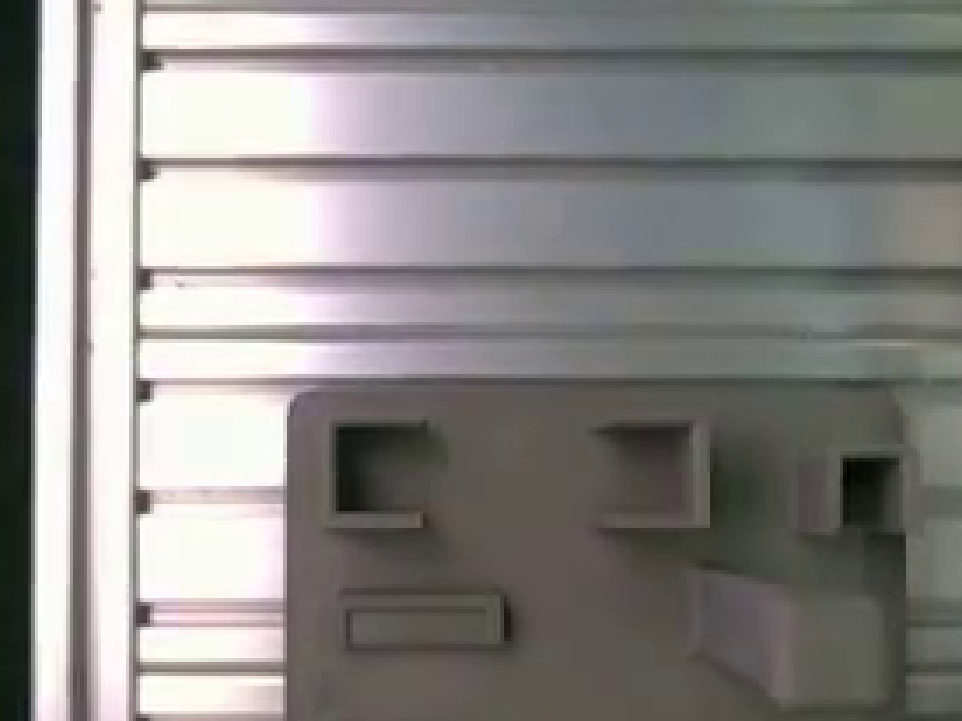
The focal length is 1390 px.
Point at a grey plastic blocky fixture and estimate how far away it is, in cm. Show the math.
Location: (848, 488)
Opposite edges: (792, 491), (914, 491)
Size in pixels = 914 - 792 = 122 px
Physical size ≈ 4.0 cm
Distance from the camera = focal length * physical size / size in pixels = 1390 * 4.0 / 122 = 45.6 cm
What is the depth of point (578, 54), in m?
0.504
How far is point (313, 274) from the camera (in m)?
0.502
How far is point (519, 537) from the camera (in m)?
0.489
